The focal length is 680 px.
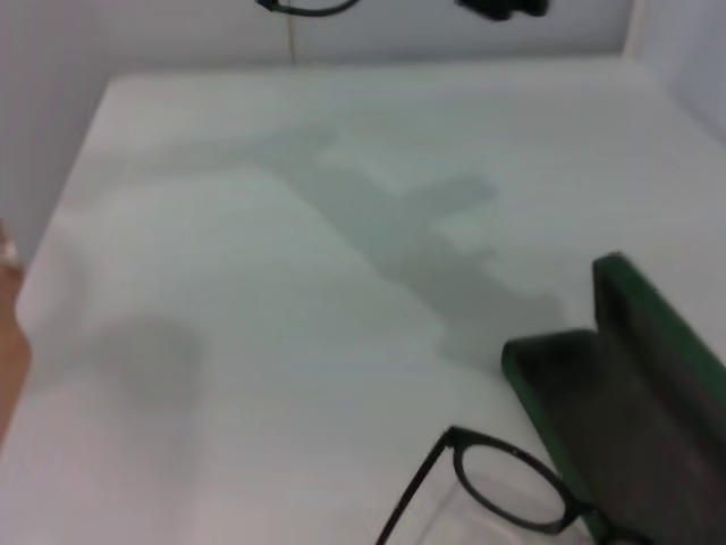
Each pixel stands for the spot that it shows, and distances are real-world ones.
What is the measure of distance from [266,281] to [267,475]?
17.6 cm

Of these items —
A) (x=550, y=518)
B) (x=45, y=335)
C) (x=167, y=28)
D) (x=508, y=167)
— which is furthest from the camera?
(x=167, y=28)

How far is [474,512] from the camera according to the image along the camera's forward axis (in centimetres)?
38.1

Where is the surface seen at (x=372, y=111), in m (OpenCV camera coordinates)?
(0.002, -0.181, 0.768)

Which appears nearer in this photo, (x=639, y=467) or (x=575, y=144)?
(x=639, y=467)

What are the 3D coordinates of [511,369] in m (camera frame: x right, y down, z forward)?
(0.092, 0.062, 0.450)

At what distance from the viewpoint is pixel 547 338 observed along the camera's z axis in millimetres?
465

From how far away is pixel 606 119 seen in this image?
0.745m

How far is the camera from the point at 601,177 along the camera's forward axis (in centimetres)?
66.1

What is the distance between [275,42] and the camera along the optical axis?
0.845m

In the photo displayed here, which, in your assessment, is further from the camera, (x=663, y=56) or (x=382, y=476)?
(x=663, y=56)

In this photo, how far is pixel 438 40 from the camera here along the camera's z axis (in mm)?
840

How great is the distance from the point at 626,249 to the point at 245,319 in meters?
0.317

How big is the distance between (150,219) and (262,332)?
0.596 feet

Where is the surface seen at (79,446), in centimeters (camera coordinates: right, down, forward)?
(-17.5, 10.4, 41.9)

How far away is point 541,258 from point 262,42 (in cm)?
47.7

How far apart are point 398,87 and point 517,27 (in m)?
0.168

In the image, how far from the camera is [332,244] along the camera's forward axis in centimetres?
57.5

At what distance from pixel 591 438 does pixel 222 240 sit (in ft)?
1.097

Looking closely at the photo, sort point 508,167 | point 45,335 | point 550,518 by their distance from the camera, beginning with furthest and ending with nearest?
point 508,167
point 45,335
point 550,518

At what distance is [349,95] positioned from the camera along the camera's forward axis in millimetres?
800

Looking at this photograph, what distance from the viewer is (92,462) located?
41.0cm

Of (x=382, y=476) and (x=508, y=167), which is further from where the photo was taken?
(x=508, y=167)
